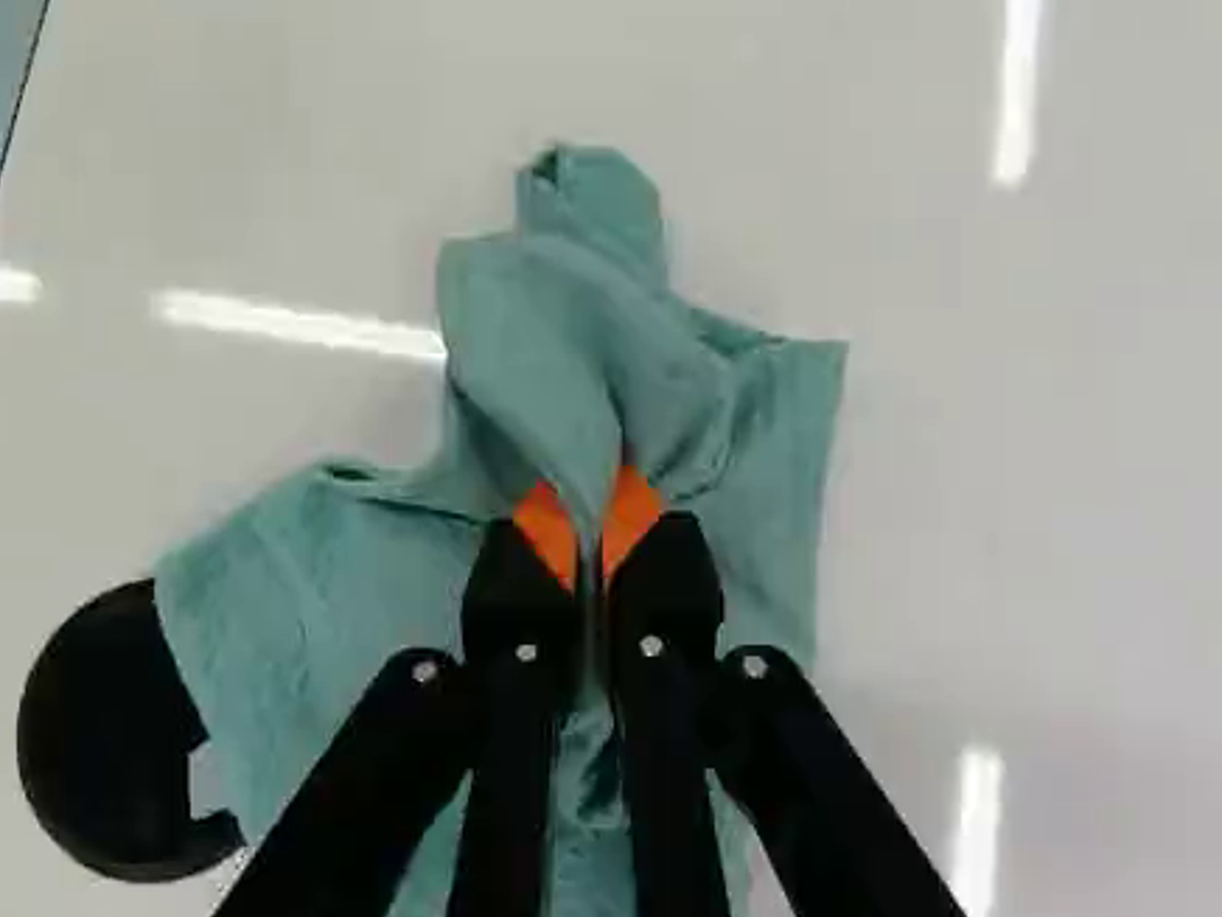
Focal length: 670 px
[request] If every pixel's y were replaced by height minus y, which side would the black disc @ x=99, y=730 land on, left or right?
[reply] left
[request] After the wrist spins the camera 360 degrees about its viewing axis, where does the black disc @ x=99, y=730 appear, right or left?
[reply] left
